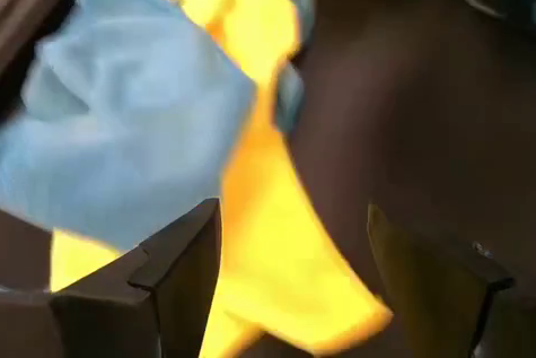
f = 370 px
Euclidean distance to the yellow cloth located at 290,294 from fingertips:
121 mm
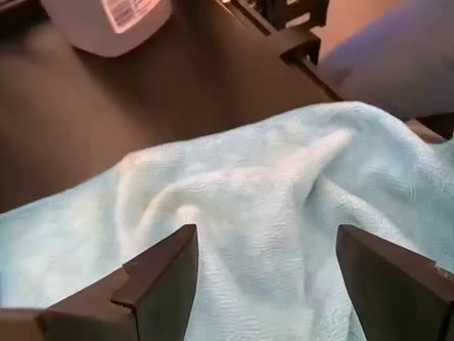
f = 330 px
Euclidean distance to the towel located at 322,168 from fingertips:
102 mm
